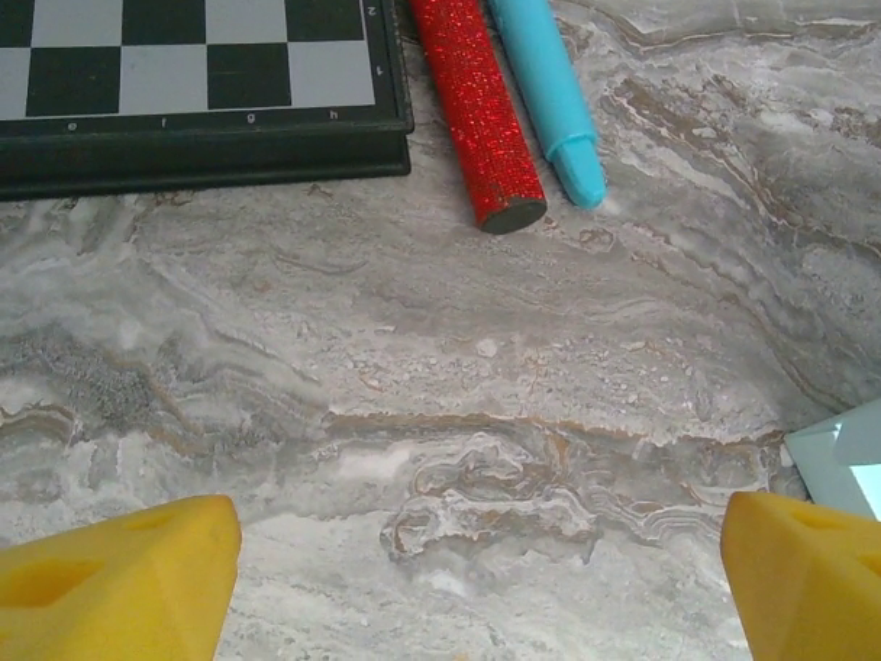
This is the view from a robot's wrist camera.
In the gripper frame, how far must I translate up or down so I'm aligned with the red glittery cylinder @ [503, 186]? 0.5 centimeters up.
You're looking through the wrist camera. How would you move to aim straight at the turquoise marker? 4.2 centimeters to the right; 4.5 centimeters up.
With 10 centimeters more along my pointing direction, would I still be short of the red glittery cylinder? Yes.
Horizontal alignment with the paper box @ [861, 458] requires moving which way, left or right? Right.
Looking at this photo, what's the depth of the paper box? Around 23.4 centimeters.
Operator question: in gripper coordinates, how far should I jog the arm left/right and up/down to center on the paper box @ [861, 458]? 16.0 centimeters to the right; 8.4 centimeters down.
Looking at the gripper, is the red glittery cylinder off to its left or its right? Right.
